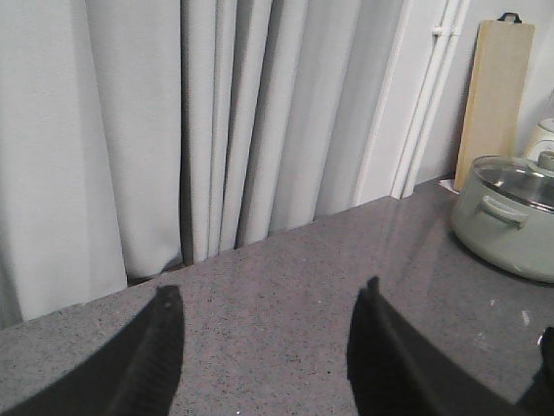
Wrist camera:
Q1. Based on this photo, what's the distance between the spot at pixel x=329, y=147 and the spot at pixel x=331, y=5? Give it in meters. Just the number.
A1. 0.250

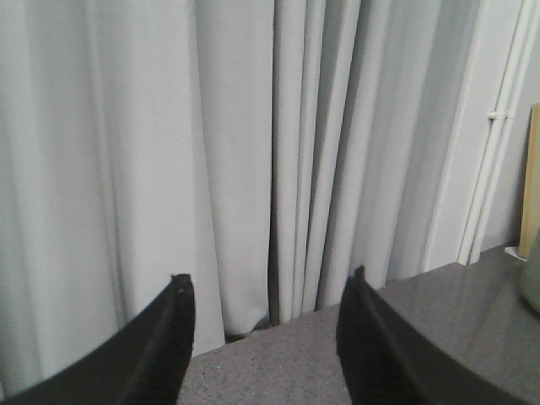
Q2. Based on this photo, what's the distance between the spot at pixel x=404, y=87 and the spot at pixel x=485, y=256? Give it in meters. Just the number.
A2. 0.553

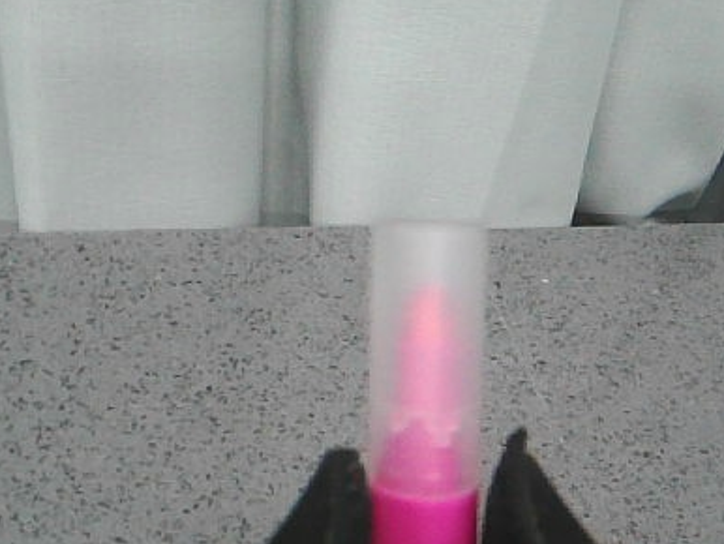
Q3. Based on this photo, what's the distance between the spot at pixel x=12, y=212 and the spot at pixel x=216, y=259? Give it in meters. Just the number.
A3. 0.077

